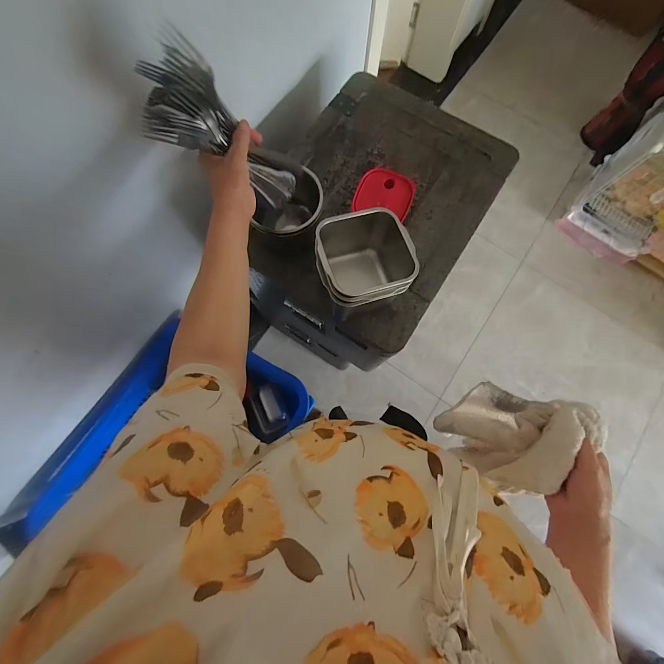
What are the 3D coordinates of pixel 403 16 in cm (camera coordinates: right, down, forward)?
(35.4, -156.8, 150.0)

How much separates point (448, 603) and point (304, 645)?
102 millimetres

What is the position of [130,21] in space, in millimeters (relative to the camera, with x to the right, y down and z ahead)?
(-287, -444, 431)

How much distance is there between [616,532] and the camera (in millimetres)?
1249

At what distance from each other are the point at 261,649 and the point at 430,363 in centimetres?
125.6

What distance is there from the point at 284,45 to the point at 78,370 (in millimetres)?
855

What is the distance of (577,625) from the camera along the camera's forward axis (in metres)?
0.216

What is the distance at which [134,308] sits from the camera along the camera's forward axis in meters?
0.749

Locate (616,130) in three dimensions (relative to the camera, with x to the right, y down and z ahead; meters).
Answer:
(1.419, -1.006, 1.505)

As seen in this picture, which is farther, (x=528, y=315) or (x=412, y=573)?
(x=528, y=315)

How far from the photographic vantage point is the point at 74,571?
0.443ft

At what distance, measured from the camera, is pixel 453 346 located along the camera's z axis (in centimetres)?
132.0

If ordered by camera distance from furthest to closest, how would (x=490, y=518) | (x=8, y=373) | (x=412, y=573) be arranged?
(x=8, y=373) → (x=490, y=518) → (x=412, y=573)

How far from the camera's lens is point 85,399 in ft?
2.460

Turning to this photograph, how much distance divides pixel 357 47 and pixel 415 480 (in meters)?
1.082

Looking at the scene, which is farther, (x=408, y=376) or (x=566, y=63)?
(x=566, y=63)

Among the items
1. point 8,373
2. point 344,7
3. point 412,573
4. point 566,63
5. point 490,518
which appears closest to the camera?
point 412,573

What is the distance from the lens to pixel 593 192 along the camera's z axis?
140.0 centimetres

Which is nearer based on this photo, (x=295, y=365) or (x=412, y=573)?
(x=412, y=573)

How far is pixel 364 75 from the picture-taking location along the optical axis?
718 millimetres

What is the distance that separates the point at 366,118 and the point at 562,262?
53.72 inches

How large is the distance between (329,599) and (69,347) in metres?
0.697

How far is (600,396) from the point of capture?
1.274 metres
